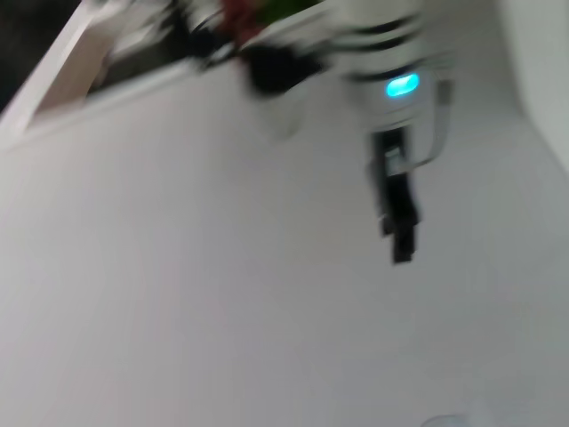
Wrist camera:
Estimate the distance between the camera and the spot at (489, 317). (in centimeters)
53.9 cm
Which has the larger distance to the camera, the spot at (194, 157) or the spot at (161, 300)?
the spot at (194, 157)
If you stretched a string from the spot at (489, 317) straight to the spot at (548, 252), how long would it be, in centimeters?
9.3 cm
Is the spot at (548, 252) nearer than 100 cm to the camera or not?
yes
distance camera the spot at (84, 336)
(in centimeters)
71.2 cm
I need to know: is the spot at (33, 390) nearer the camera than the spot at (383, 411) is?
no
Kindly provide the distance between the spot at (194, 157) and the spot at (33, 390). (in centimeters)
39.2 cm
